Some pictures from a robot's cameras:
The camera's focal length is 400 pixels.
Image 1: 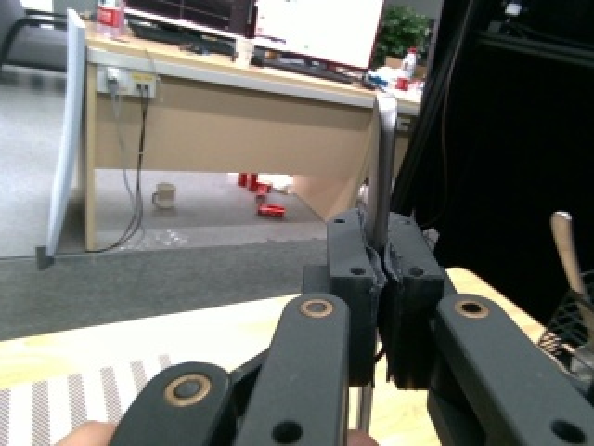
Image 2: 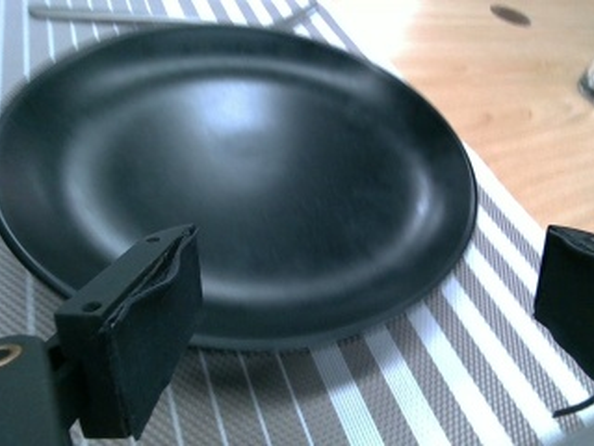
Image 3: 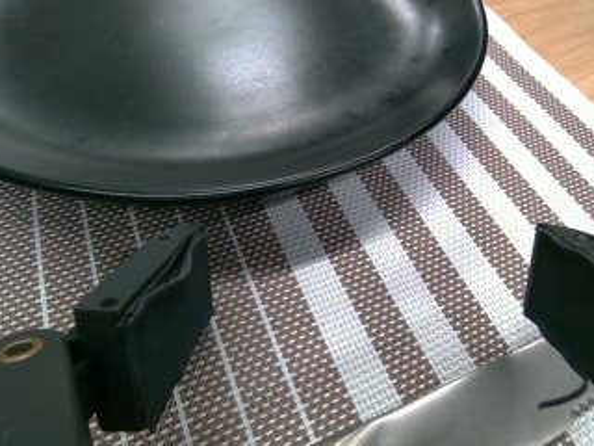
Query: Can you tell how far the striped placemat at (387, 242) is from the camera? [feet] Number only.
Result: 0.4
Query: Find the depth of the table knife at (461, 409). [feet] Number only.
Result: 0.3
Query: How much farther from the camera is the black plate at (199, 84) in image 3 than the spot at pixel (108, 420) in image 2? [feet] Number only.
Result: 0.3
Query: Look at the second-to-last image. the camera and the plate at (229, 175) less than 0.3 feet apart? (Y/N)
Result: N.
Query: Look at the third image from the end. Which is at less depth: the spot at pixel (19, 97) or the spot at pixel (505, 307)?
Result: spot at pixel (505, 307)
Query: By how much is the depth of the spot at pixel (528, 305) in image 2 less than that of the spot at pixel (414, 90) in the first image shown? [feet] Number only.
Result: 5.7
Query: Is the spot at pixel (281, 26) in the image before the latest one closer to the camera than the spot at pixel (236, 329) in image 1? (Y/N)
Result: Y.
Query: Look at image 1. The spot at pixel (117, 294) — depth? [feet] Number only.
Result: 4.5
